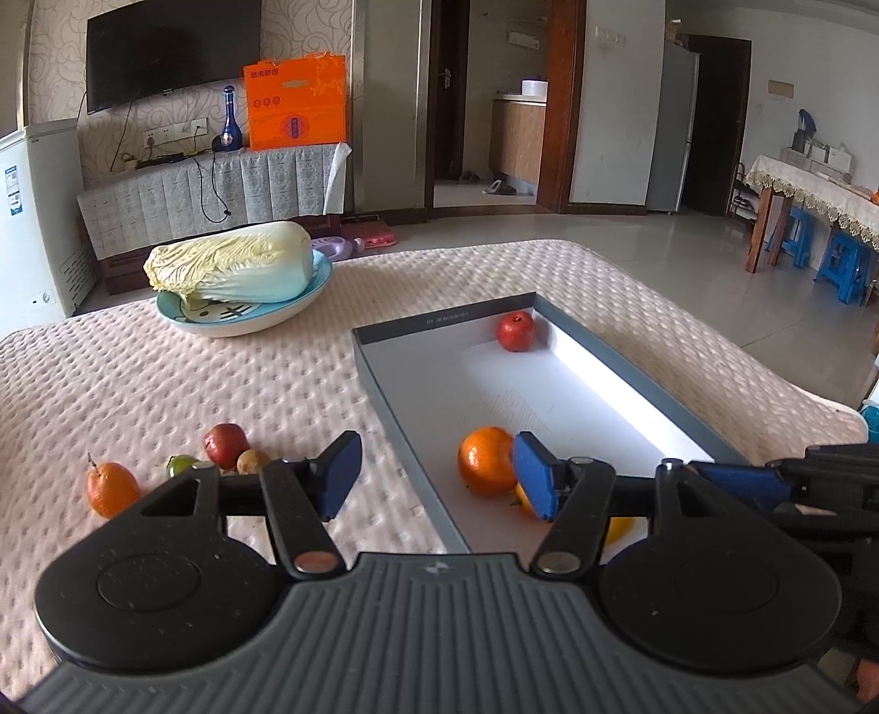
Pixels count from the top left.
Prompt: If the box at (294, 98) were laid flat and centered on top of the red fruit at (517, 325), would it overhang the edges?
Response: yes

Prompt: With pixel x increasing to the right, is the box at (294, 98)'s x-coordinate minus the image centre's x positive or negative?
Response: negative

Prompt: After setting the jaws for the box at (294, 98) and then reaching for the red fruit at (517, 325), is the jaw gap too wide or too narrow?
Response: too wide

